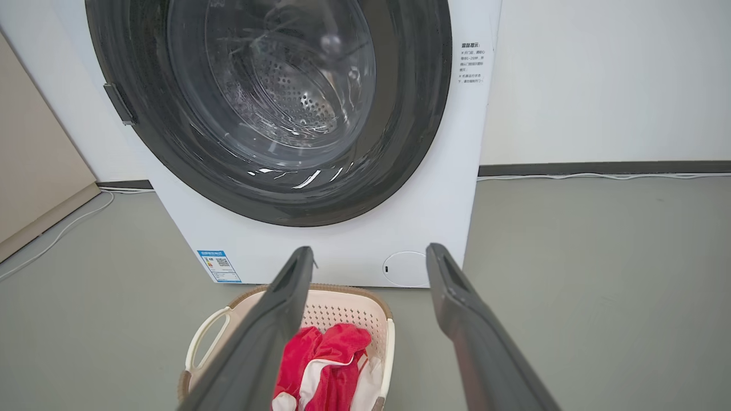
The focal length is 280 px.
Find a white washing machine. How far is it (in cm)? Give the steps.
Position in the image: (300, 104)
Edge pixels: (131, 143), (480, 143)
Size in pixels = 480 - 131 = 349 px
Physical size ≈ 61.1 cm
Depth = focal length · physical size / size in pixels = 280 · 61.1 / 349 = 49.0 cm
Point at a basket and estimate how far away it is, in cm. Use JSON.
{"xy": [338, 304], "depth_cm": 54.1}
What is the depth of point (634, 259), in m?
0.676
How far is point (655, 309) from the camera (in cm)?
56.1
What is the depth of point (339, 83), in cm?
45.2
